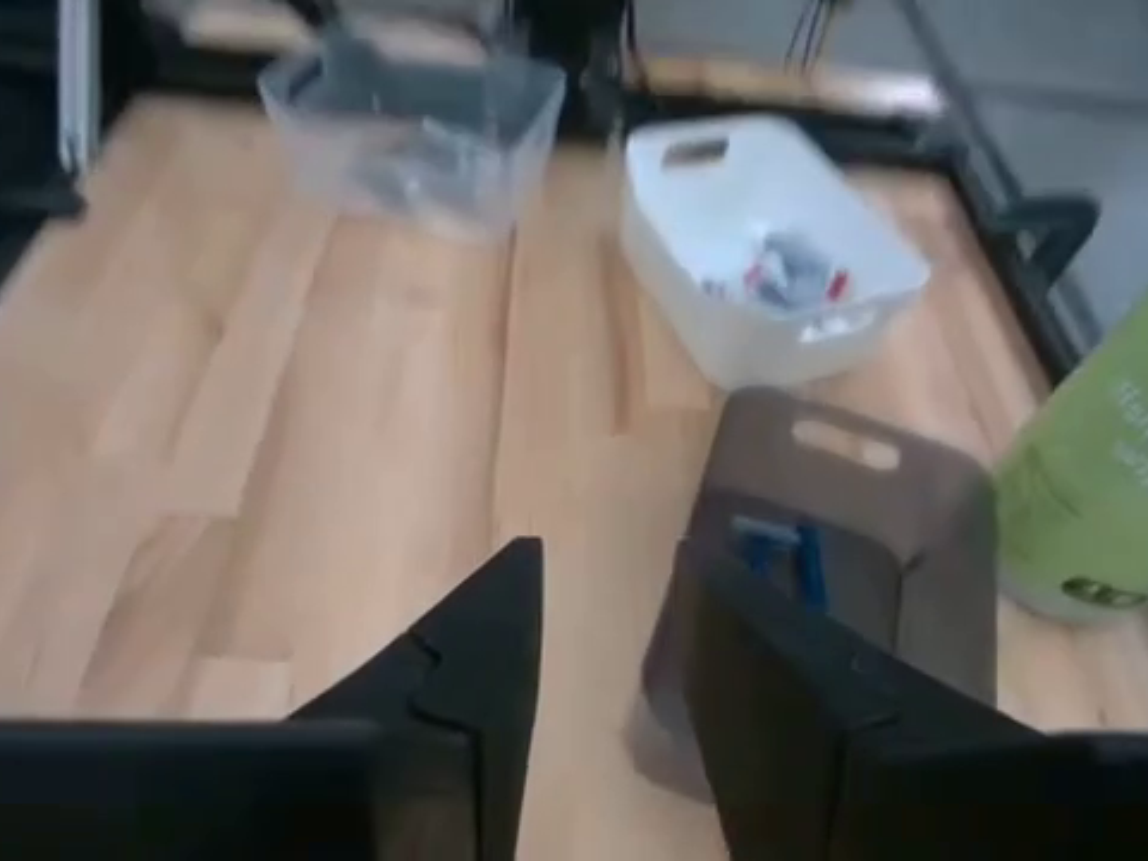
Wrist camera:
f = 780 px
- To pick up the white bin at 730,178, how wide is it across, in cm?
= 21.9
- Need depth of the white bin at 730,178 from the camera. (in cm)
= 56.9
